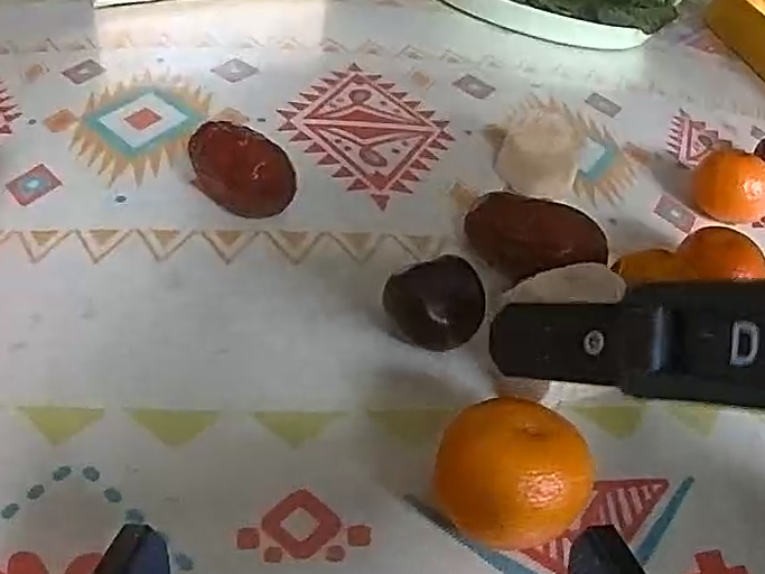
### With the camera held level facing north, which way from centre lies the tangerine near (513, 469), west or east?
East.

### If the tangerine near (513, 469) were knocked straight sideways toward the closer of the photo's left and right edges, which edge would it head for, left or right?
Right.

